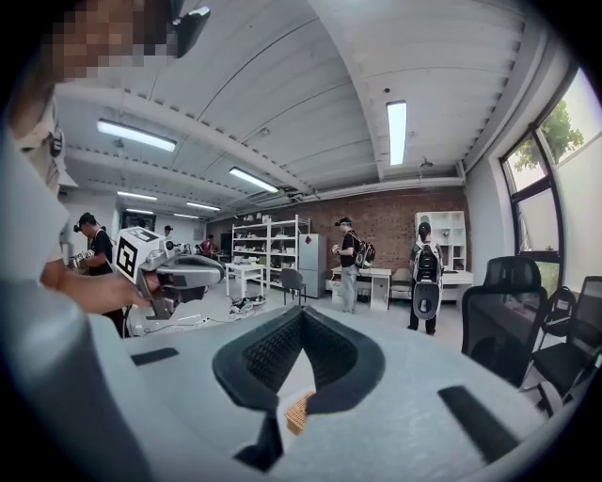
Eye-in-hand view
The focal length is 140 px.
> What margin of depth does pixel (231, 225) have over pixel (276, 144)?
~3.25 m.
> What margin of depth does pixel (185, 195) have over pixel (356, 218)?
~0.74 m.
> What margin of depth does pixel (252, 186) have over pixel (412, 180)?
~1.55 m.
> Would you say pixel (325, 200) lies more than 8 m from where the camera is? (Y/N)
N.
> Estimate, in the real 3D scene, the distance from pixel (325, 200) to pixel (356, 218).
~0.99 m.
